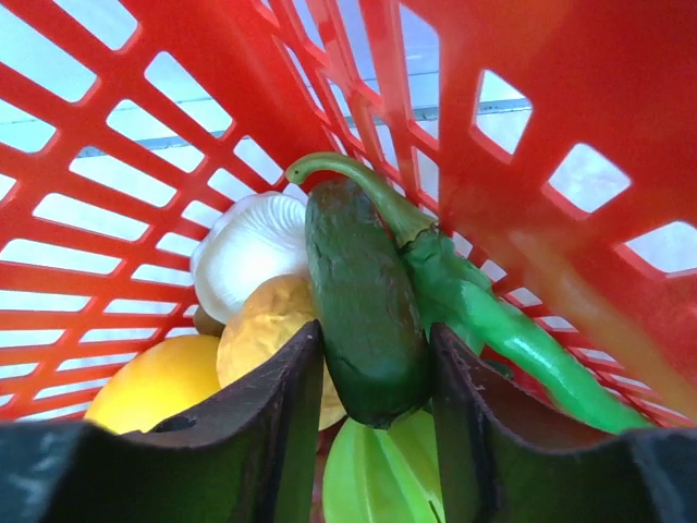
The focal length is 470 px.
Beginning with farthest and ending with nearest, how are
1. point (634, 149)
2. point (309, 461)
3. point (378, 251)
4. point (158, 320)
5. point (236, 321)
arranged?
point (158, 320) → point (236, 321) → point (378, 251) → point (309, 461) → point (634, 149)

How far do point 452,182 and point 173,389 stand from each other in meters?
0.139

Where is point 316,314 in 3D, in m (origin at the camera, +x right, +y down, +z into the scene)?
(-0.009, 0.016, 0.142)

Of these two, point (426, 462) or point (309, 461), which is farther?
point (426, 462)

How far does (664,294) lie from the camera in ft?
0.249

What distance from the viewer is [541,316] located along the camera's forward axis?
0.162 metres

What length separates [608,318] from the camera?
111 millimetres

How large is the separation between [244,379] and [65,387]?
0.134 m

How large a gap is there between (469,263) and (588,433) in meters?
0.099

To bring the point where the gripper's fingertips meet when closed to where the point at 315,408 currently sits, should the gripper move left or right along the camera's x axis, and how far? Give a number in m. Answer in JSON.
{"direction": "left", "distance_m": 0.018}

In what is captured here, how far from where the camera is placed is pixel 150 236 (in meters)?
0.171

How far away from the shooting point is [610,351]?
138 millimetres

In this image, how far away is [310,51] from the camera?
107 millimetres

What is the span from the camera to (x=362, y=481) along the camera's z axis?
6.43 inches

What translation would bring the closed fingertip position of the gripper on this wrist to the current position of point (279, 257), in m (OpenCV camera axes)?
(-0.036, -0.023, 0.036)

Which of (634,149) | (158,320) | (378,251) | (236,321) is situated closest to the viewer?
(634,149)

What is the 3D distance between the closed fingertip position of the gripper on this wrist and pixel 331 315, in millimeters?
21

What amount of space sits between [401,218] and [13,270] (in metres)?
0.112

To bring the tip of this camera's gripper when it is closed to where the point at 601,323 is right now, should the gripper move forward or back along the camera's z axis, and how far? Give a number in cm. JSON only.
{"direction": "back", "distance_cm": 3.0}

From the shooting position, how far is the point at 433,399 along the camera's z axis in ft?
0.411

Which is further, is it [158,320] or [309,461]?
[158,320]

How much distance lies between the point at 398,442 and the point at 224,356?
67mm

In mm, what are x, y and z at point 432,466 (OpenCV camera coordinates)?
(29, 70, 158)

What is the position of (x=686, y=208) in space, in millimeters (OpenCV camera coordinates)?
(41, -6, 53)

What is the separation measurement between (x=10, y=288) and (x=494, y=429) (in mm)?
140

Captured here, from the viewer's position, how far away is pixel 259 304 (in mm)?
163
